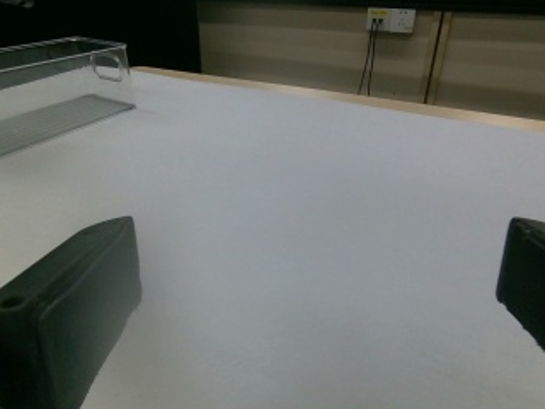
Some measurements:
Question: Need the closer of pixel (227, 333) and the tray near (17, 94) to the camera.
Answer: Pixel (227, 333).

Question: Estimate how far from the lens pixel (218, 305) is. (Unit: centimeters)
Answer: 19.5 centimeters.

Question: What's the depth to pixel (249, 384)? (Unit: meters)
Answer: 0.159 meters.

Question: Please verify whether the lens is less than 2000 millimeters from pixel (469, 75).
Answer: Yes.

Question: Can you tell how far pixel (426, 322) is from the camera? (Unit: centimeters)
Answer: 18.0 centimeters.

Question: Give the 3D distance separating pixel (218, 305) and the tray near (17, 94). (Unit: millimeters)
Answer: 298 millimeters.

